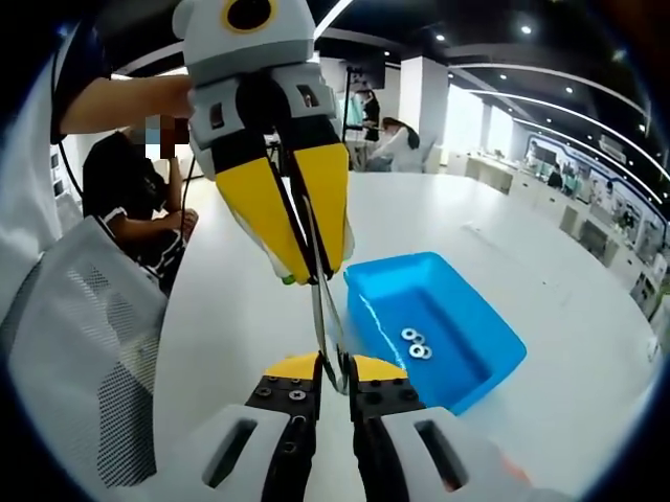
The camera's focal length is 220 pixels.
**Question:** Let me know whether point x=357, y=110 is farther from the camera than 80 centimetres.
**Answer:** yes

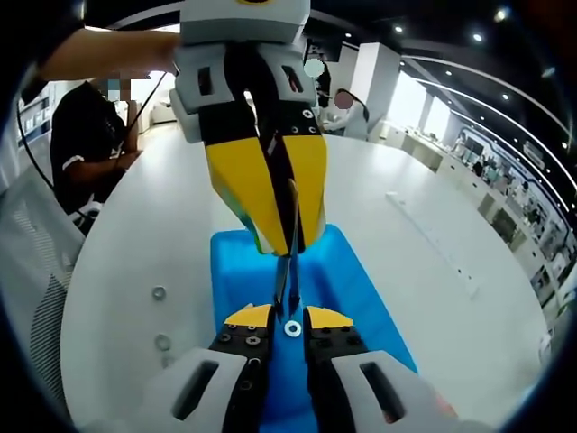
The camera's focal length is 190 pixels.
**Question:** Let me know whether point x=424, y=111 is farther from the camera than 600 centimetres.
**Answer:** no

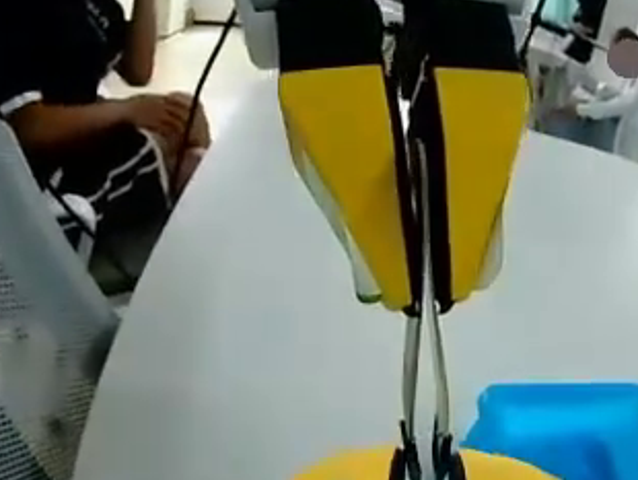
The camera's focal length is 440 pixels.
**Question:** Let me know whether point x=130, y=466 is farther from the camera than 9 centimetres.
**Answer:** yes

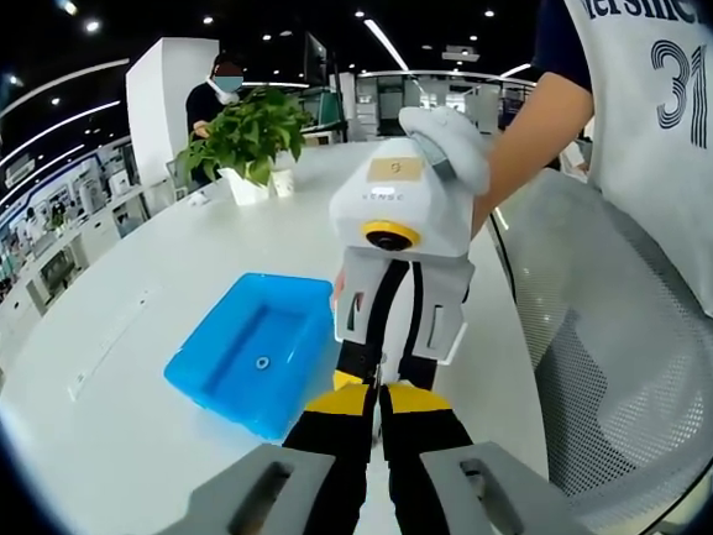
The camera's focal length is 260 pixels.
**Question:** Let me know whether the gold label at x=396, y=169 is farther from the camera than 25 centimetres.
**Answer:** no

